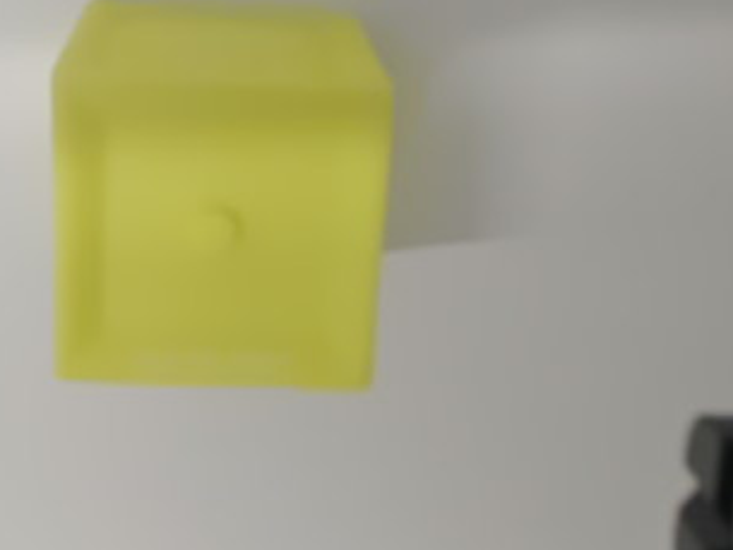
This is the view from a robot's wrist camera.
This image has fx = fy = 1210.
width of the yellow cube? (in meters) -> 0.052
